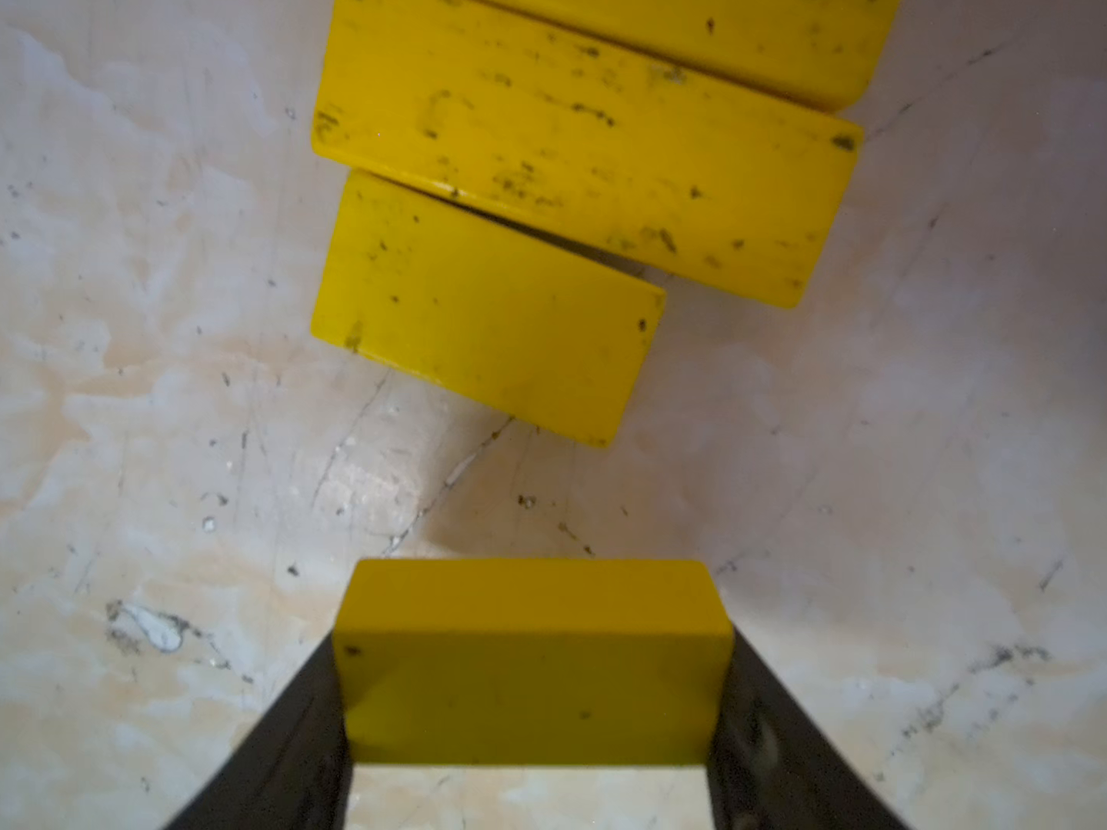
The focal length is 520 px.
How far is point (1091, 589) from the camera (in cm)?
11.0
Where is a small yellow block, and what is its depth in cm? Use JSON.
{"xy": [465, 302], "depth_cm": 9.5}
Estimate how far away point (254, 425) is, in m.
0.12
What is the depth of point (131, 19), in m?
0.10
